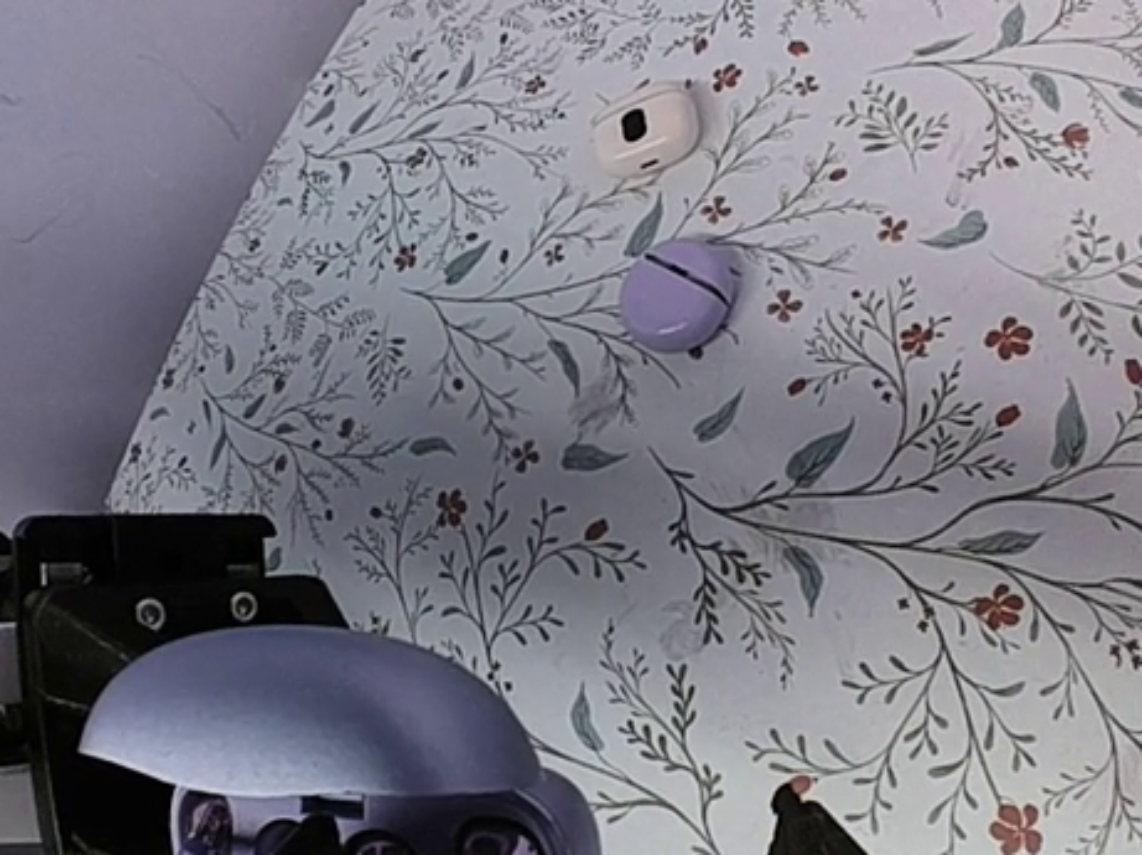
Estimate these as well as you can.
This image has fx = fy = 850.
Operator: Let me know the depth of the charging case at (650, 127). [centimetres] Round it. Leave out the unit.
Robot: 38
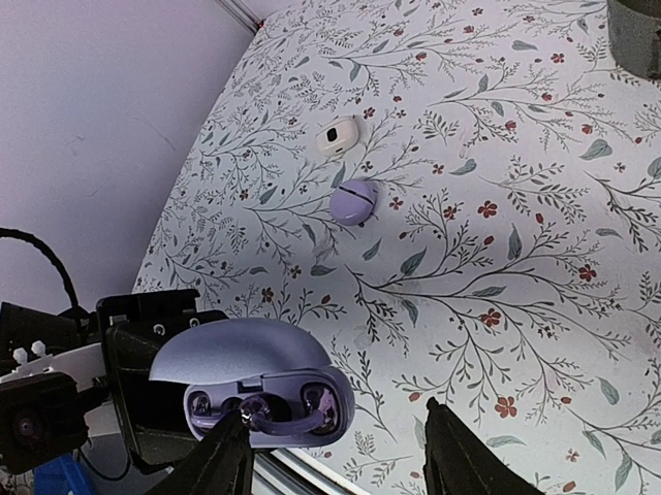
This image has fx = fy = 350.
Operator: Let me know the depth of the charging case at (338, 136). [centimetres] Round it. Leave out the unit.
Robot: 39
